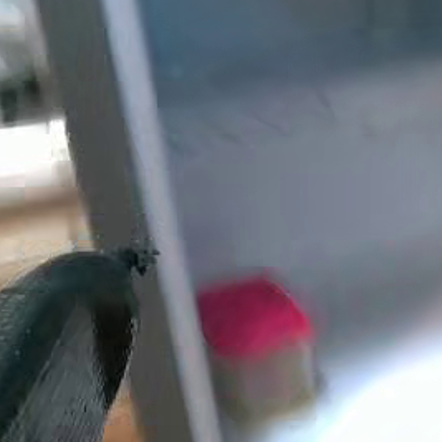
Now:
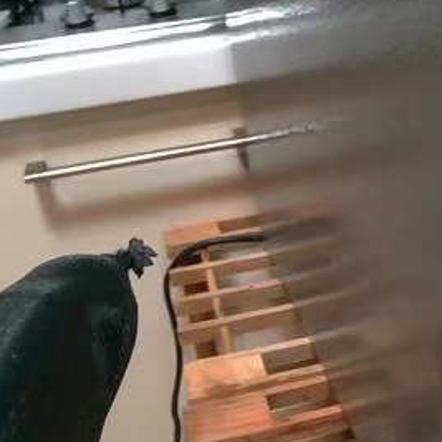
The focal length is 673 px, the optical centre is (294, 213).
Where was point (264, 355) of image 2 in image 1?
hidden
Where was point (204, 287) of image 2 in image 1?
hidden
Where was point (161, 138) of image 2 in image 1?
[0, 237]
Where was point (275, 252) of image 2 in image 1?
hidden
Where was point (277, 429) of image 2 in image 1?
out of view
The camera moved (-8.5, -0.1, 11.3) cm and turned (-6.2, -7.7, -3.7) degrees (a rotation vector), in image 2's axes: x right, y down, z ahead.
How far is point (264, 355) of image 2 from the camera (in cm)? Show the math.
Match in image 1: hidden, so can't triangulate
Depth ≈ 45.1 cm
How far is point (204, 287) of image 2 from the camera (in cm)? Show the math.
Match in image 1: hidden, so can't triangulate
Depth ≈ 58.6 cm
